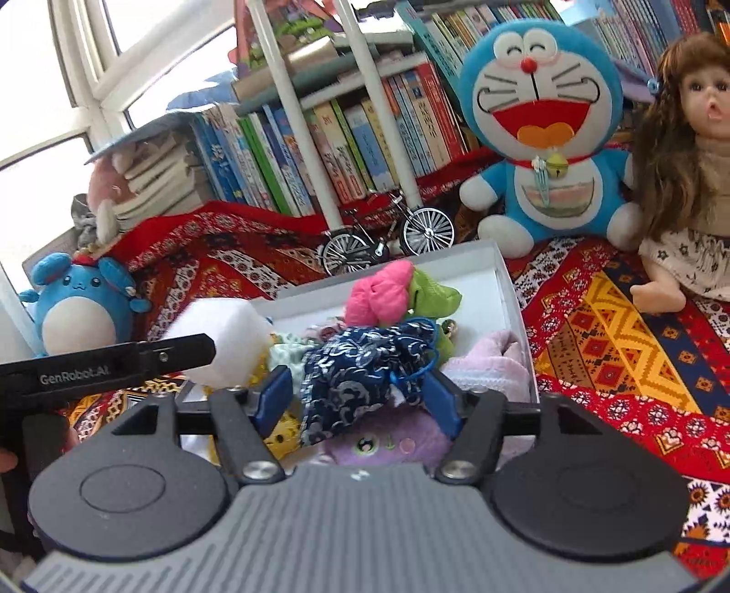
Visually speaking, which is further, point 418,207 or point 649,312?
point 418,207

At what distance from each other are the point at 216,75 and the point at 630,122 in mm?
714

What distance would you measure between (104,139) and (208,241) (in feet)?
1.859

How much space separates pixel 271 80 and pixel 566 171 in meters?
0.396

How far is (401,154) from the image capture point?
39.9 cm

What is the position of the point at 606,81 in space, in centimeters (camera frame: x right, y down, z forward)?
(21.6, -18.4, 19.7)

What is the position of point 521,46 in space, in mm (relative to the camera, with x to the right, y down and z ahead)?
(143, -218, 220)

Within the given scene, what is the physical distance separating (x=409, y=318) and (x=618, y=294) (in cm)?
18.5

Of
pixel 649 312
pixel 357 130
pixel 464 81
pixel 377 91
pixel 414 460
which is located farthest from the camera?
pixel 357 130

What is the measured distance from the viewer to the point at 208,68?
22.15 inches

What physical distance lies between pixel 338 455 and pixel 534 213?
0.298 meters

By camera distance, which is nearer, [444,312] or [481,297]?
[444,312]

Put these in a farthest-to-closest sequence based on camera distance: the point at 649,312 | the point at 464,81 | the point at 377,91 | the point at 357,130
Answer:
the point at 357,130 → the point at 377,91 → the point at 464,81 → the point at 649,312

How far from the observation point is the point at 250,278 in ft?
1.611

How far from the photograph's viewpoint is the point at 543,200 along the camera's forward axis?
300 mm

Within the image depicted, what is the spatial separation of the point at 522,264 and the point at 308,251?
1.001 feet

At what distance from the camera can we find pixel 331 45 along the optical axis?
37.7 cm

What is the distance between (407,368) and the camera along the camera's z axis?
0.586ft

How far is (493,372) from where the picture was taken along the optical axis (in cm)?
15.8

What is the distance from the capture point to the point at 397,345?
7.31 inches

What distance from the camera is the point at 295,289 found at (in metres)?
0.389

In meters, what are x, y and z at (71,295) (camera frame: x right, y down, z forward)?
(-0.487, 0.008, 0.419)

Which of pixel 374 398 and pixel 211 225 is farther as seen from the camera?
pixel 211 225
